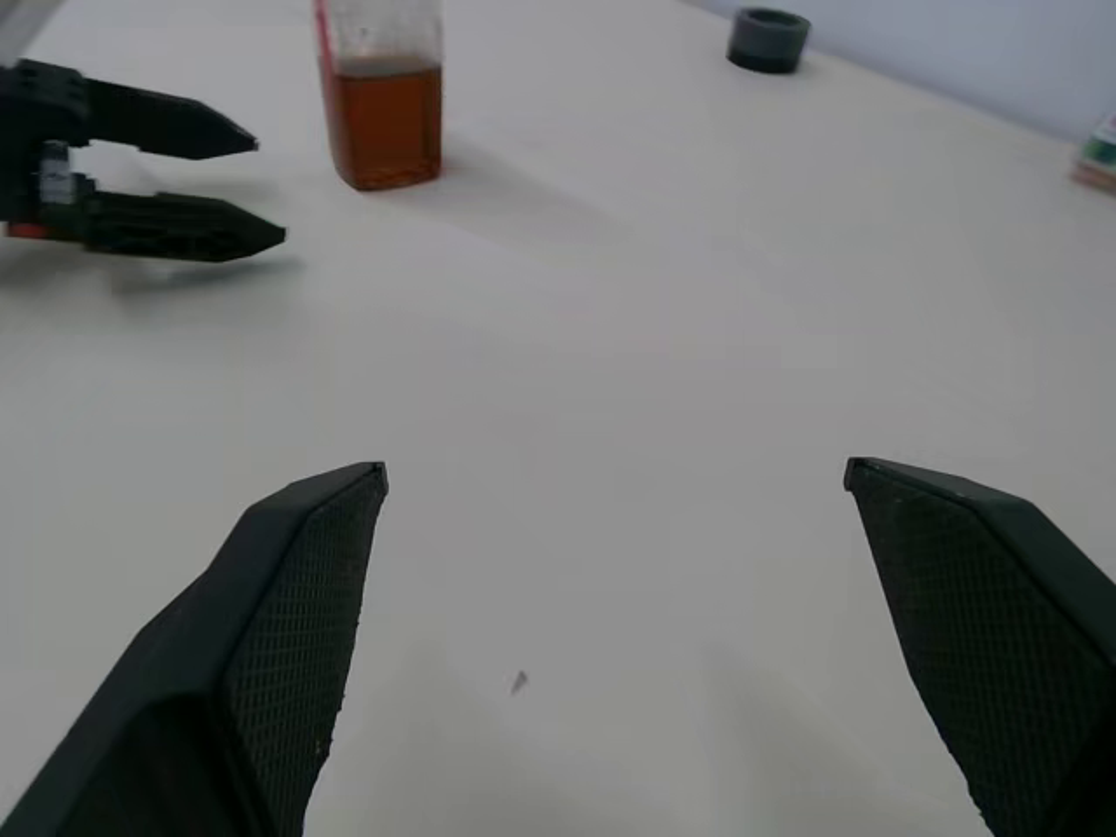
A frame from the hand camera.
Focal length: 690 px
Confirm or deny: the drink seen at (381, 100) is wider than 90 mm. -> No
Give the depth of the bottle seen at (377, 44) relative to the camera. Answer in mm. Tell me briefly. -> The bottle seen at (377, 44) appears at a camera distance of 317 mm.
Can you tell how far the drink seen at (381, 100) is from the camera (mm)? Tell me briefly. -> In this image, the depth of the drink seen at (381, 100) is roughly 339 mm.
